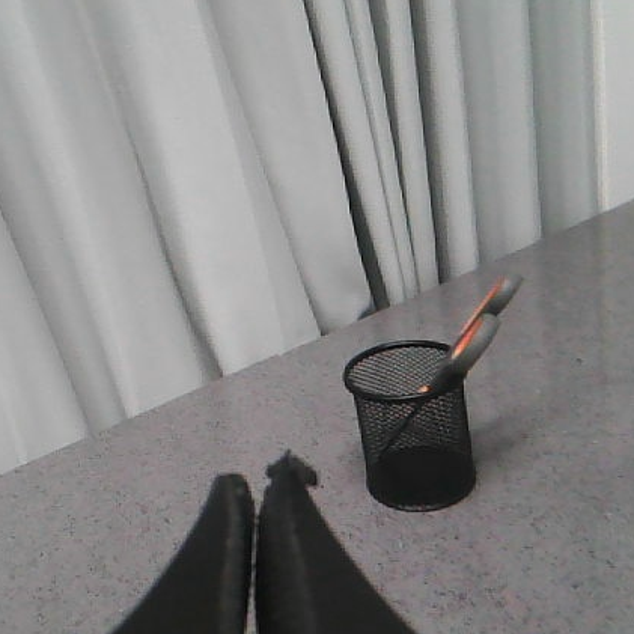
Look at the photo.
- the bucket at pixel (413, 426) distance from the scissors at pixel (478, 333): 79 mm
- the bucket length: 123 mm
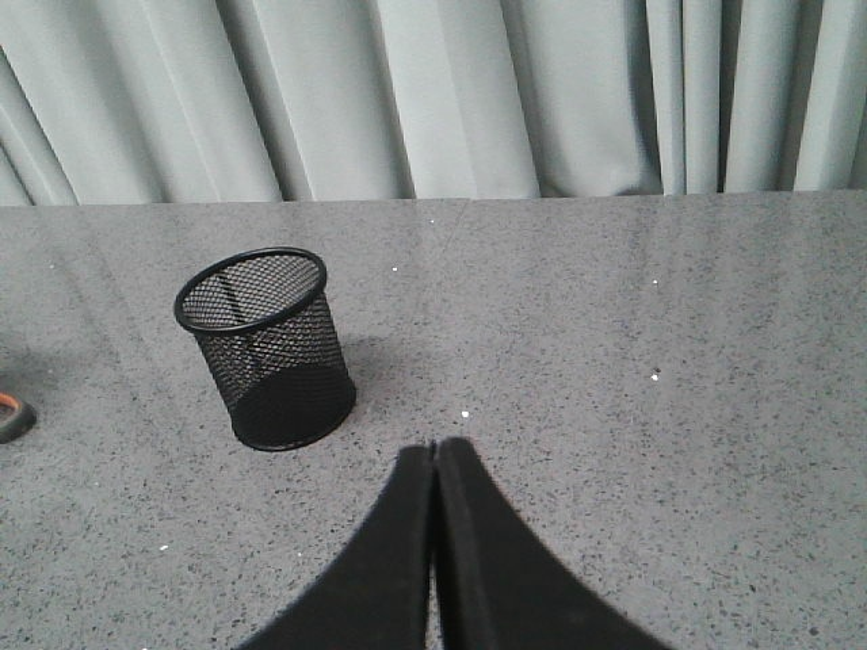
- the bucket at pixel (267, 347) distance from the orange-lined handle at pixel (11, 416): 235 mm
